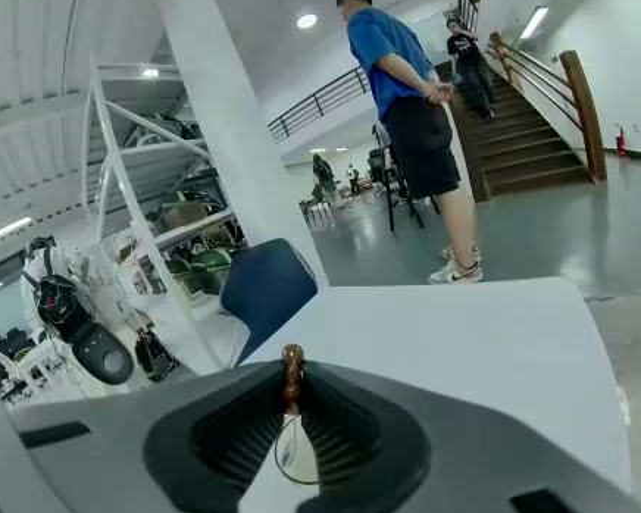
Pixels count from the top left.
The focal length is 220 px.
depth from camera for the surface at (158, 191)
(in meters) Just the number. 1.52
between the surface at (118, 299) and the surface at (296, 138) which is further from camera surface at (296, 138)
Is the surface at (210, 290) more in the foreground than the surface at (277, 302)? Write 1 for yes and 0 for no. 0
